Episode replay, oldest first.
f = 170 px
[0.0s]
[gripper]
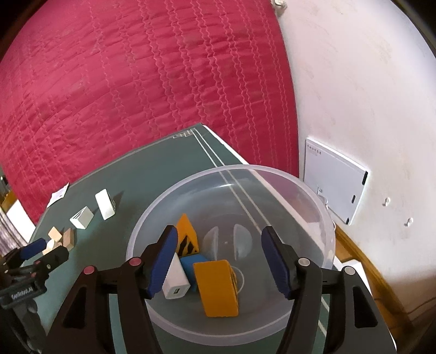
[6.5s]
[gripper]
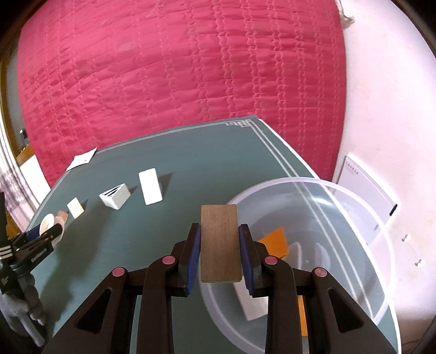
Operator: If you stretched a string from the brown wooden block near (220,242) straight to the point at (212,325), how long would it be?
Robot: approx. 9.7 centimeters
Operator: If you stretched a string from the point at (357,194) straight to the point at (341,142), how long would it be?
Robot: approx. 29.0 centimeters
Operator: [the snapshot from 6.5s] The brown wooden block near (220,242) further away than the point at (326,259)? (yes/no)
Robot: no
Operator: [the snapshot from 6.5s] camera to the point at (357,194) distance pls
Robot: approx. 64.9 centimeters
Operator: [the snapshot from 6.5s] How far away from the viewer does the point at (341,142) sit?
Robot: approx. 72.0 centimeters
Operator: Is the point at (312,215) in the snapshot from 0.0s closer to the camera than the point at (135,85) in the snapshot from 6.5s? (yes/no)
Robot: yes
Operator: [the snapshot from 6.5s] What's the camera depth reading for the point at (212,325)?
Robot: approx. 12.2 centimeters
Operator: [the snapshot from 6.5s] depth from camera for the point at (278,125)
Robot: approx. 62.9 centimeters
